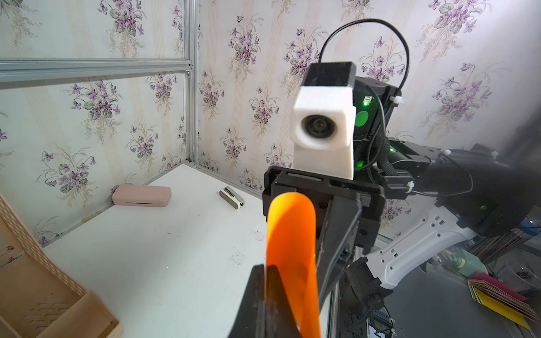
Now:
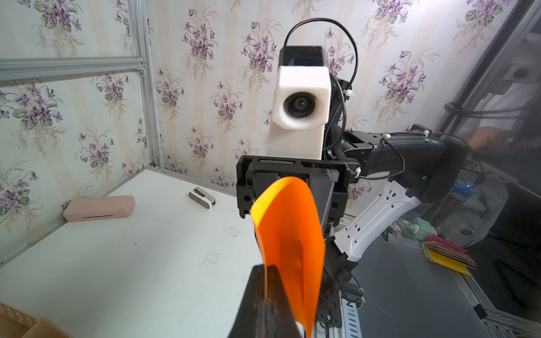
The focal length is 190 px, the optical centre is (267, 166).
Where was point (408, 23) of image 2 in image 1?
[474, 33]
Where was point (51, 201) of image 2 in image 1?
[104, 185]
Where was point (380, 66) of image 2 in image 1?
[436, 79]
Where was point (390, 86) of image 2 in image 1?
[446, 101]
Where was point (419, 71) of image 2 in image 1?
[484, 87]
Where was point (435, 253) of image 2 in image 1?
[484, 294]
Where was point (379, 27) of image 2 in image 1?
[439, 36]
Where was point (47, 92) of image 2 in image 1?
[111, 88]
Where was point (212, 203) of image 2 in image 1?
[241, 203]
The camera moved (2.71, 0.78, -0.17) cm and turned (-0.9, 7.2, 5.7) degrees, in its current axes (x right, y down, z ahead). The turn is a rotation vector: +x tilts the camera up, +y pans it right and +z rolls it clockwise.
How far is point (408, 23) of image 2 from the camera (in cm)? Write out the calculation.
Match in image 1: (474, 33)
Lens distortion: small, but non-square pixels can throw off triangulation
Estimated depth ~ 51.5 cm
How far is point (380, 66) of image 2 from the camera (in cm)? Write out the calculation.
Match in image 1: (436, 79)
Lens distortion: small, but non-square pixels can throw off triangulation
Estimated depth ~ 57.1 cm
